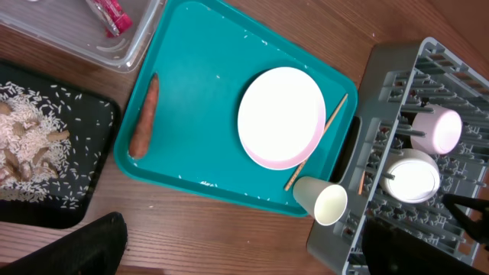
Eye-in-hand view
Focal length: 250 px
The teal tray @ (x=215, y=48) lies roughly 0.355 m from the fingertips.
